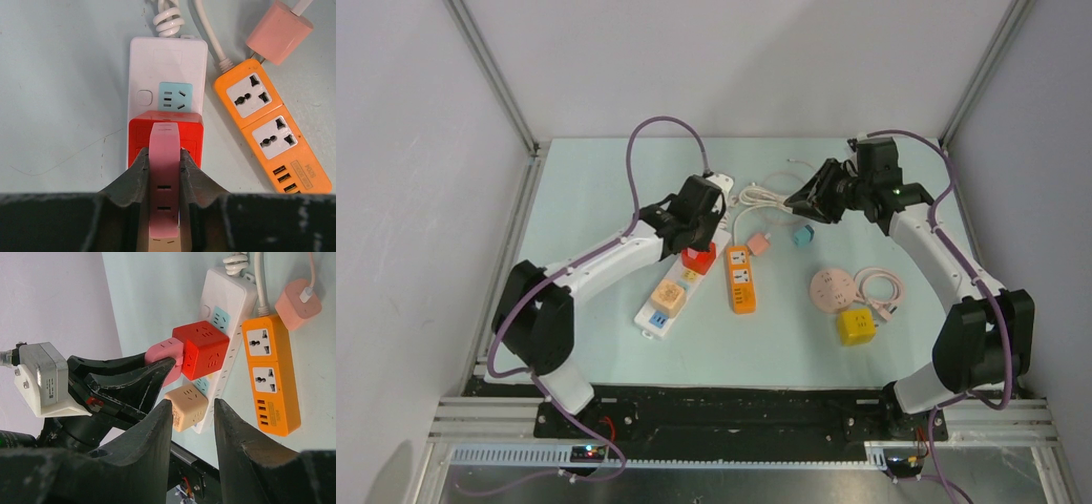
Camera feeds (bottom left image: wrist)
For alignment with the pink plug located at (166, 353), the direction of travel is left.
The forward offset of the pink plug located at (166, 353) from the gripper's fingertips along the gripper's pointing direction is 5.8 in.
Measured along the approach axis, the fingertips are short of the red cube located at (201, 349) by 6.2 in.
